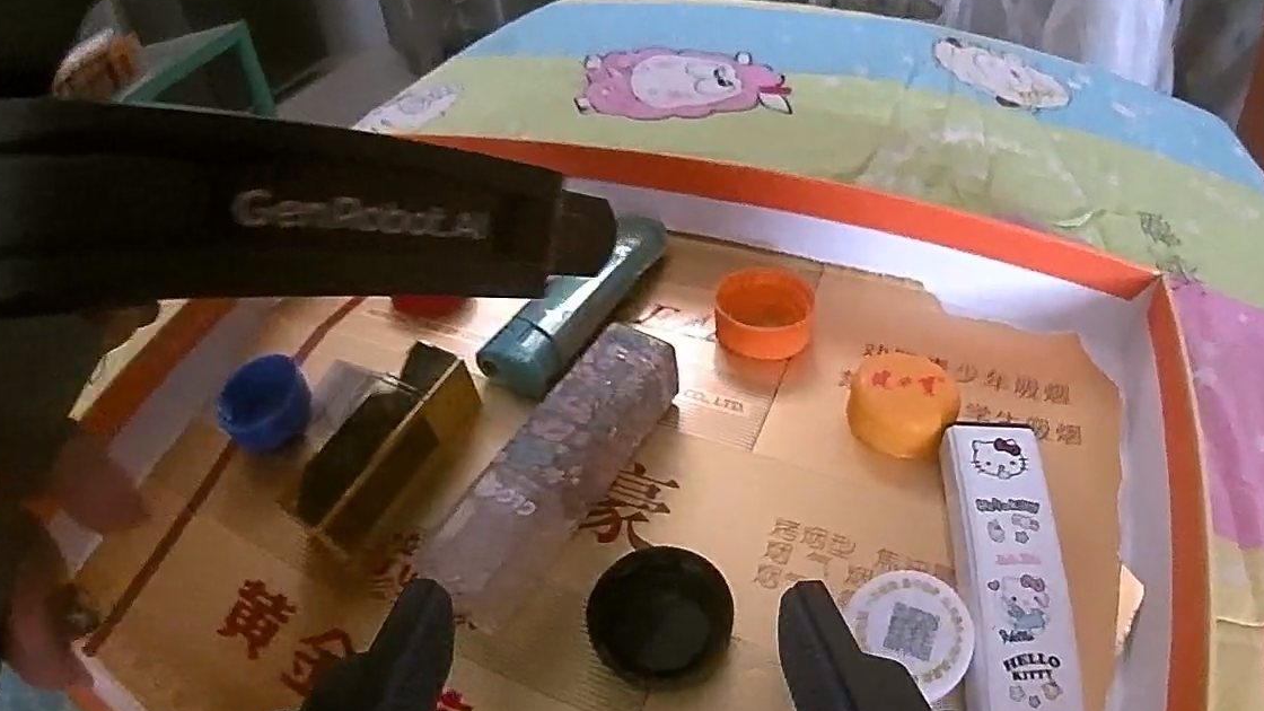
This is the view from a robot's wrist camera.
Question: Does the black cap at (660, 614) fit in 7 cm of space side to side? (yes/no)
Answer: Yes

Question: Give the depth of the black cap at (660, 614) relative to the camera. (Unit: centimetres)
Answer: 14.1 cm

